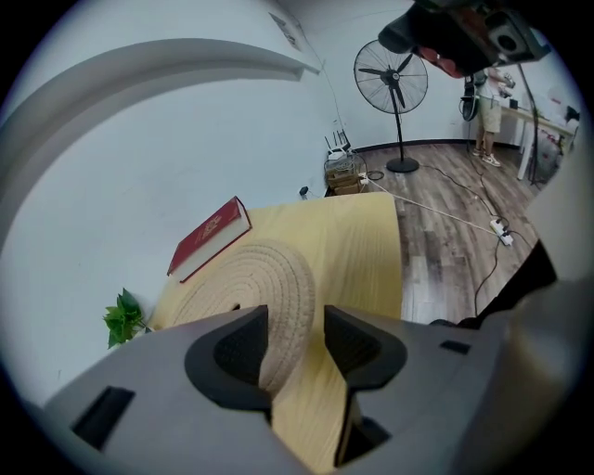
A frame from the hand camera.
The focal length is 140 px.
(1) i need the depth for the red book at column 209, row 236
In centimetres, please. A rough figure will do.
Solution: 33
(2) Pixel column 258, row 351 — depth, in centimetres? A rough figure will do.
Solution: 7
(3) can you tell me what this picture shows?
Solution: a fisheye view past an open gripper of a light wooden table with a red book and a round woven mat, with a standing fan and a person in the room behind.
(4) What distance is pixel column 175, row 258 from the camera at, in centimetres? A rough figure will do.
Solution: 35
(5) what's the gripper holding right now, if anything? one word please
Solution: nothing
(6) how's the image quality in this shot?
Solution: bright, a bit soft, with fisheye distortion
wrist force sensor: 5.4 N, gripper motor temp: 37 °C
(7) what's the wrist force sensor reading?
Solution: the wrist force sensor reads 5.4 N.
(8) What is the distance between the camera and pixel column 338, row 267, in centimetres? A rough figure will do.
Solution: 19
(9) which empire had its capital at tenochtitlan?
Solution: the aztec empire
